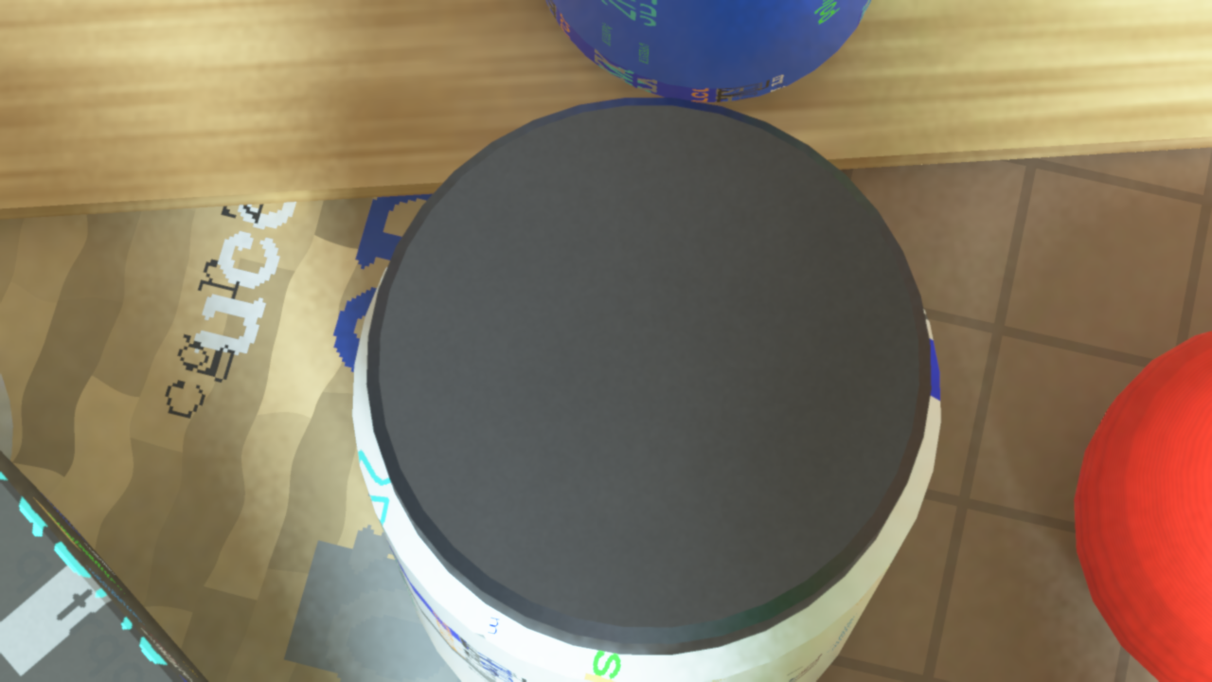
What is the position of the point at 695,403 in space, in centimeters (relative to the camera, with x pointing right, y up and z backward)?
(1.3, -0.9, -38.1)

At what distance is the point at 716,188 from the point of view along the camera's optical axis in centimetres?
39.0

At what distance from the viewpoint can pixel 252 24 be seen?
516 millimetres

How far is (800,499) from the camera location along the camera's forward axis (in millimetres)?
377

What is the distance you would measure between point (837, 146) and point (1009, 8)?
0.044 m

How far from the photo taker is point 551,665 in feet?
1.281

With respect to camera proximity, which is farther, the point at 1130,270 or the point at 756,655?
the point at 1130,270

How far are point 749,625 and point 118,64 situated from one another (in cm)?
20.2

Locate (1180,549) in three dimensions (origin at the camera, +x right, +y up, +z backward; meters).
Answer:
(0.095, -0.034, -0.441)

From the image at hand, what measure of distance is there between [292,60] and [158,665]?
20.9 cm

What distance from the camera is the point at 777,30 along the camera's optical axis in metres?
0.475

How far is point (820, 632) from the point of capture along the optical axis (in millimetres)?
392

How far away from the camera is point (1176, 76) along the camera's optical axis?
0.513 meters

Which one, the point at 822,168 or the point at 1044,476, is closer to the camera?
the point at 822,168

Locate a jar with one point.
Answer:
[646, 402]

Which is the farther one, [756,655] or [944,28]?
[944,28]

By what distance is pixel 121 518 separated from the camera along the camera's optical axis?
1.630ft
